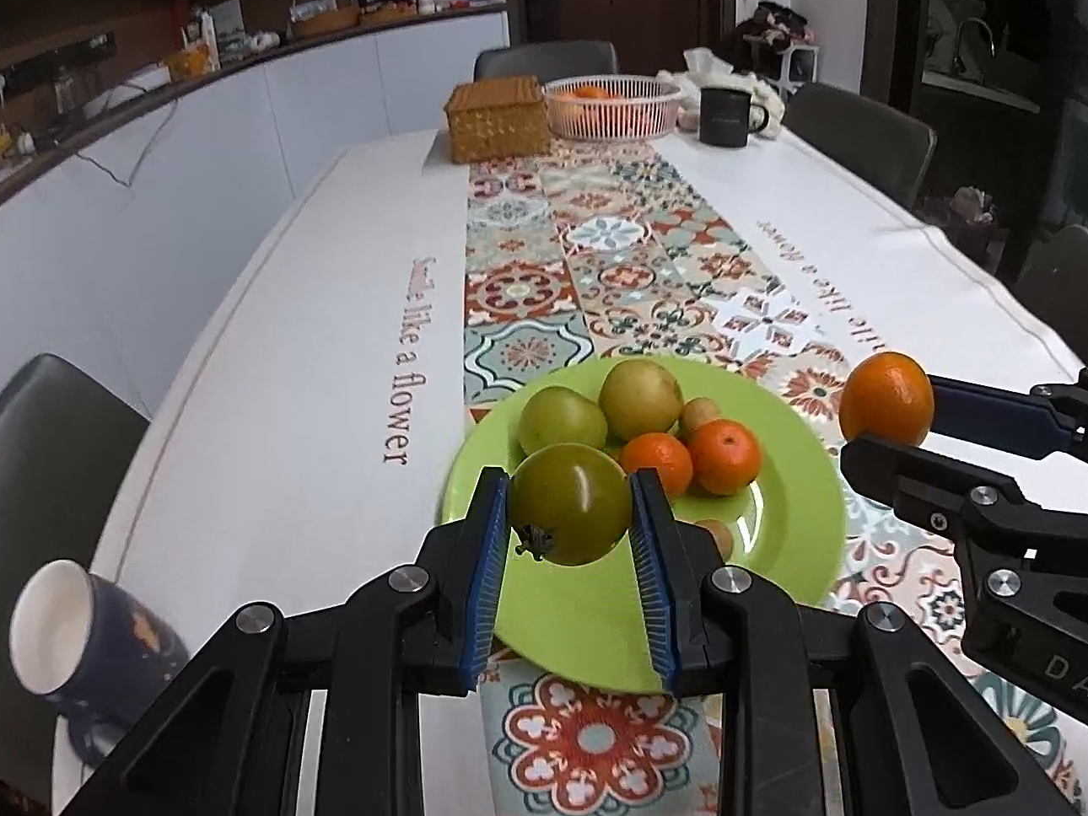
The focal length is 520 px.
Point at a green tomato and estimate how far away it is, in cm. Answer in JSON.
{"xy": [567, 495], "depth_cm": 9.8}
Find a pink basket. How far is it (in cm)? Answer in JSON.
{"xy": [642, 107], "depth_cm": 75.8}
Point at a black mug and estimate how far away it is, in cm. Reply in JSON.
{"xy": [731, 110], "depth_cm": 73.2}
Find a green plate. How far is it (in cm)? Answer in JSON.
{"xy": [576, 620], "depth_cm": 21.6}
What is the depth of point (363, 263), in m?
0.523
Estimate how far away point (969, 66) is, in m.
1.812
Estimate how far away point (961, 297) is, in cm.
42.1
